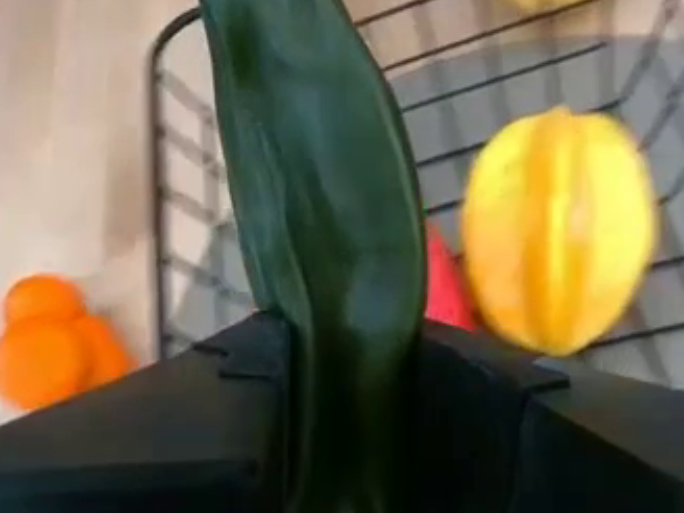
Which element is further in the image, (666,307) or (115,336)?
(115,336)

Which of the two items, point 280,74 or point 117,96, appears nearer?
point 280,74

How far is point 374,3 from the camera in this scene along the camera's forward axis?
0.42m

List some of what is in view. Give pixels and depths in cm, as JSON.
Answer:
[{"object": "dark green cucumber", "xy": [318, 172], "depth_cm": 9.4}]

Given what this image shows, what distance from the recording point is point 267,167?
9.5 centimetres

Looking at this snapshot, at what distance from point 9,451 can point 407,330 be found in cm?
6.0

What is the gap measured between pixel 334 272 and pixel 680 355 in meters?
0.24

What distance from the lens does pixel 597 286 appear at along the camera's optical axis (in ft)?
0.84

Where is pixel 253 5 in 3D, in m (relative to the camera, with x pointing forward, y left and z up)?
(0.094, 0.013, 0.036)

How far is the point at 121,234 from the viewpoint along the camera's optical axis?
0.41 m

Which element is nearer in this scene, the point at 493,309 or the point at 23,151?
the point at 493,309

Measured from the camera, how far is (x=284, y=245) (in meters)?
0.10

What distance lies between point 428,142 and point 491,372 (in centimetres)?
30.2

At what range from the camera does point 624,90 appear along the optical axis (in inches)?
13.44

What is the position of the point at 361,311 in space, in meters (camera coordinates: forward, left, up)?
(0.095, -0.003, -0.008)

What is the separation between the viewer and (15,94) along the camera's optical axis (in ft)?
1.63

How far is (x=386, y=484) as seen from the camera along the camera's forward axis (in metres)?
0.10

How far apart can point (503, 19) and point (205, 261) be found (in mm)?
219
